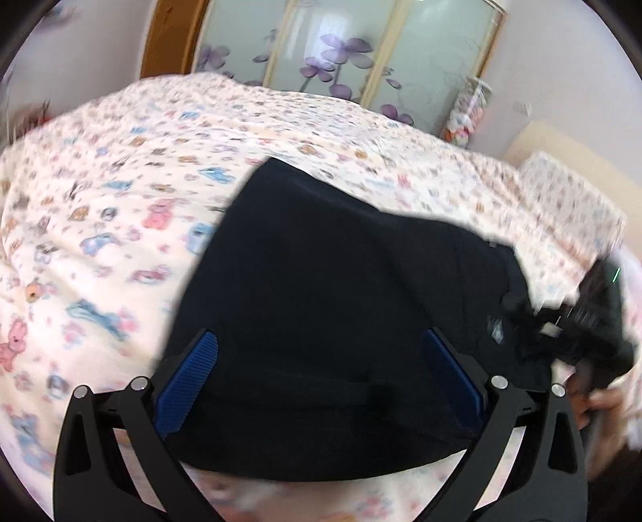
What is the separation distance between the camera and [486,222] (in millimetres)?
460

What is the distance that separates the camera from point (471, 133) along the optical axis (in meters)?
1.596

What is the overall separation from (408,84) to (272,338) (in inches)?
90.80

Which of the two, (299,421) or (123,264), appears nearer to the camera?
(299,421)

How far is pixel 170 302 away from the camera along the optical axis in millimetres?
145

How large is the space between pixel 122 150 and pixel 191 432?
0.406 meters

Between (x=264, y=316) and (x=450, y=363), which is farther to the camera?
(x=264, y=316)

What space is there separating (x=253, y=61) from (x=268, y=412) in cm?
232.3

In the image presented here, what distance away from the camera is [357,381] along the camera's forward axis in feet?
0.457

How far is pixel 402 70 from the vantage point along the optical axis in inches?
60.44

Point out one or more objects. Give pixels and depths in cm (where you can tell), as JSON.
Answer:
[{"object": "pillow", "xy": [570, 200]}, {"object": "animal-print bedspread", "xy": [120, 192], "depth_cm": 20.1}, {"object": "dark navy pants", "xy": [340, 304], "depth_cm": 17.3}]

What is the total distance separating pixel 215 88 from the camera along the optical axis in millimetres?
674

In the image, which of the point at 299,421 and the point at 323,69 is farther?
the point at 323,69

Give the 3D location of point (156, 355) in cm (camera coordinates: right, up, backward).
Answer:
(-10.0, -5.7, -11.8)

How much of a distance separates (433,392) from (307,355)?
9.4 centimetres

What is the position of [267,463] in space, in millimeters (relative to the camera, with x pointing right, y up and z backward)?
(-27, -101, -91)

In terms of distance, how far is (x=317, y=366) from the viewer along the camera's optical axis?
5.52 inches

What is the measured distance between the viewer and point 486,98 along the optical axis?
1.373 metres
